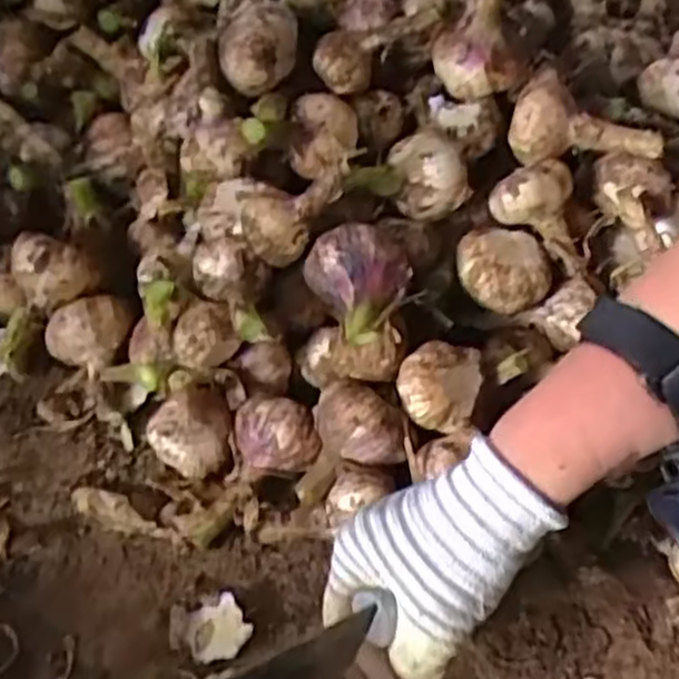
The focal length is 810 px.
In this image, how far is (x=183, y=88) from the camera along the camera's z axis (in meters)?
0.520

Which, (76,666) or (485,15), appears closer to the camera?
(76,666)

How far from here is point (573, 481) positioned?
349 mm

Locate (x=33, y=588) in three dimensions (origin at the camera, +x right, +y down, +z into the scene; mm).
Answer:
(-167, 136, 444)

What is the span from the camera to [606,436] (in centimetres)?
34.7

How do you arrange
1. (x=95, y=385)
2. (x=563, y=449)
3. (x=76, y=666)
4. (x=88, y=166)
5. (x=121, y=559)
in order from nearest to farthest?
(x=563, y=449)
(x=76, y=666)
(x=121, y=559)
(x=95, y=385)
(x=88, y=166)

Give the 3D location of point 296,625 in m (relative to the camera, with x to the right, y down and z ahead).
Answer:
(-0.023, 0.155, 0.442)

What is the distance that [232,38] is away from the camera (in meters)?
0.494

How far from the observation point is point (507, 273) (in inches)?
19.40

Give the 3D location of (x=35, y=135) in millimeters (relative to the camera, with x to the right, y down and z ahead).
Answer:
(-220, -148, 582)

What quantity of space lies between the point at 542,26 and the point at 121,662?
52.6 centimetres

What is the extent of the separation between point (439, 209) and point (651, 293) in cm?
17.8

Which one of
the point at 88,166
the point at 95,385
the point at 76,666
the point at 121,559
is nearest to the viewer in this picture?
the point at 76,666

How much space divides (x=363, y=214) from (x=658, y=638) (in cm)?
29.7

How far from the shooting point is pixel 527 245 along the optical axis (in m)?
0.515

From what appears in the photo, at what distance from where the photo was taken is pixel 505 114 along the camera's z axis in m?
0.554

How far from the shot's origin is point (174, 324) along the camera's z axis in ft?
1.569

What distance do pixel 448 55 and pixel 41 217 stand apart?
32.3 cm

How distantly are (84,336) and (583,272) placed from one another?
31.8 cm

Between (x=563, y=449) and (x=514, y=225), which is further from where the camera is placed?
(x=514, y=225)

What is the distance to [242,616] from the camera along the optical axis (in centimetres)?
43.4

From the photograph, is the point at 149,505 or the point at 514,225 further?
the point at 514,225

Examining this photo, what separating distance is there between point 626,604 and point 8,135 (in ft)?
1.701
